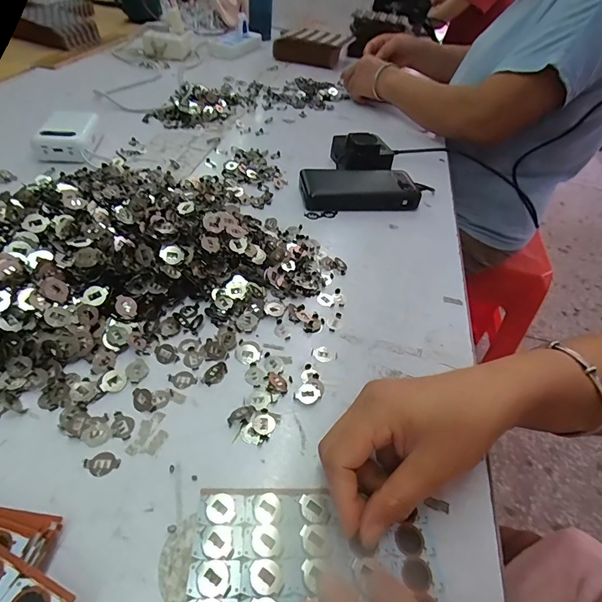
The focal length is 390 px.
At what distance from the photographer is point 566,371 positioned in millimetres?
270

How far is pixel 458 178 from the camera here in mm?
771

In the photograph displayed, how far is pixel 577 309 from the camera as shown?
163.9 centimetres

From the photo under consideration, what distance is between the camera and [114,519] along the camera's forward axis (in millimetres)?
246

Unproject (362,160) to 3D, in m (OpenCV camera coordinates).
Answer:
(0.089, -0.205, 0.575)

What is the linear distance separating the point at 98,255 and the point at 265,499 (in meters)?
0.236

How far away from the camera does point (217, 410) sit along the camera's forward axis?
0.993 feet

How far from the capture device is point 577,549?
1.156ft

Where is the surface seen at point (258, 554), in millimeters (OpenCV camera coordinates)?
(-26, 151, 235)

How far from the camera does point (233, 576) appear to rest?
0.227 m

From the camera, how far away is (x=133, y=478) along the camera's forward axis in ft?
0.866

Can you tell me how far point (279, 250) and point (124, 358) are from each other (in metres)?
0.183

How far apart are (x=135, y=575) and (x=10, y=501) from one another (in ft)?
0.307

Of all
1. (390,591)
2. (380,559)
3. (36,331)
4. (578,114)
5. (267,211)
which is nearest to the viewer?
(390,591)

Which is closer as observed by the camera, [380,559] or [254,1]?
[380,559]

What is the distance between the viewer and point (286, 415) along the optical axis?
1.002ft

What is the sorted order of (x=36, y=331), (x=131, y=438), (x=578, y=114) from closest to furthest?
(x=131, y=438) < (x=36, y=331) < (x=578, y=114)

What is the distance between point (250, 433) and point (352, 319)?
148mm

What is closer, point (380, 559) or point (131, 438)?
point (380, 559)

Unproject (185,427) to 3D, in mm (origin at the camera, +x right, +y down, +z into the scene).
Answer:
(-85, 94, 291)

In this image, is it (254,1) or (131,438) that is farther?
(254,1)

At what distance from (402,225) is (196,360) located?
319 mm

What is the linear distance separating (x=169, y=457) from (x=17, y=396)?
12.8 centimetres
